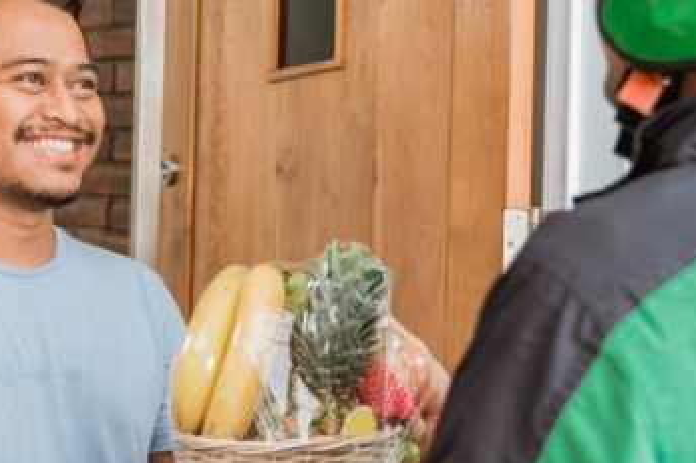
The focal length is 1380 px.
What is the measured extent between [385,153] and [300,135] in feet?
0.93

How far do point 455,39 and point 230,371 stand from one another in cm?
103

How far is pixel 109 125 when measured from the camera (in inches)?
149

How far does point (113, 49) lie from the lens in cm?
378

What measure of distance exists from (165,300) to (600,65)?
2.30 ft

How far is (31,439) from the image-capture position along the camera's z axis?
5.49 ft

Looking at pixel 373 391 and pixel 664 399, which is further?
pixel 373 391

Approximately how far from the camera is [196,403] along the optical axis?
4.12ft

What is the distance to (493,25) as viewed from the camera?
205cm

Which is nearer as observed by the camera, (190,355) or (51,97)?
(190,355)

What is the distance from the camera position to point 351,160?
2397mm

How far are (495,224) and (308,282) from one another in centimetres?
78

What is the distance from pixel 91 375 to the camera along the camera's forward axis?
1763 millimetres

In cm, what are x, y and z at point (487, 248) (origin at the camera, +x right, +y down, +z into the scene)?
(20, 2, 205)

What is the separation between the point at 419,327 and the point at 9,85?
2.48 feet

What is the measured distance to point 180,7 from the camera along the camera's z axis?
2.88 meters

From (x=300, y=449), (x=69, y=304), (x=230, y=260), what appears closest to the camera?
(x=300, y=449)

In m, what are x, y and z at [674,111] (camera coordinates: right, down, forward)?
(0.21, -0.08, 0.93)

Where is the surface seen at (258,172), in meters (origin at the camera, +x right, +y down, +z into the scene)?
(-0.17, -0.12, 2.67)

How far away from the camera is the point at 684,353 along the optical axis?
0.82 meters

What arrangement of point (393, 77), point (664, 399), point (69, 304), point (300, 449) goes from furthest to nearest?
point (393, 77)
point (69, 304)
point (300, 449)
point (664, 399)

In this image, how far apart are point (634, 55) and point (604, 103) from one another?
3.42 ft
